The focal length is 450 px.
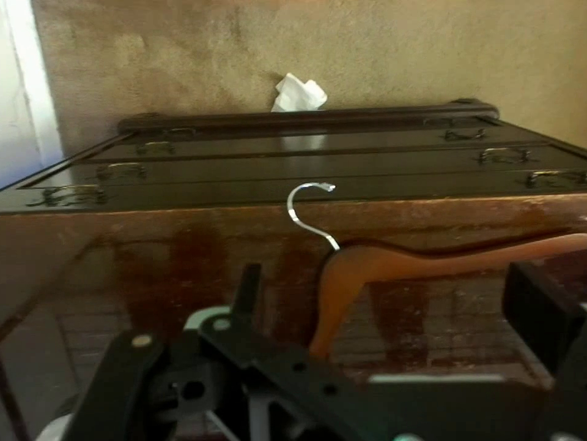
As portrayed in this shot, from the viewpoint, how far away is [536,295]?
5.40 inches

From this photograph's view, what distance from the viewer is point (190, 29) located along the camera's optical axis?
1118 mm

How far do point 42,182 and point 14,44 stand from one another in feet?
2.153

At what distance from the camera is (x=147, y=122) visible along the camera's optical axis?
1.078 metres

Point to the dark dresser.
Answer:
(31, 257)

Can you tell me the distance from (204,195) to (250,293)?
0.374 m

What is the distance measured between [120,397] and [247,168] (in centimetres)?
57.8

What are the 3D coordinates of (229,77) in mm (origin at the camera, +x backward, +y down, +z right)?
(-1157, -366, -163)

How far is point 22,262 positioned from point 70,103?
863mm

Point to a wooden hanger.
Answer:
[397,260]

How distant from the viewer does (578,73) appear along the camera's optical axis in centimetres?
115.0

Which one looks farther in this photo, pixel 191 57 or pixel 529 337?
pixel 191 57

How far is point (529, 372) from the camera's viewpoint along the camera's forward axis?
51.5 centimetres

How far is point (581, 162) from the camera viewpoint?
0.609 meters

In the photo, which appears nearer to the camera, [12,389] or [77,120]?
[12,389]

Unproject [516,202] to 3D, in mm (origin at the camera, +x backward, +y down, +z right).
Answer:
(-439, -18, 220)

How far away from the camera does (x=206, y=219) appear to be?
1.474ft

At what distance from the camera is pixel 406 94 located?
1170mm

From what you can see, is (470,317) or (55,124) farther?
(55,124)
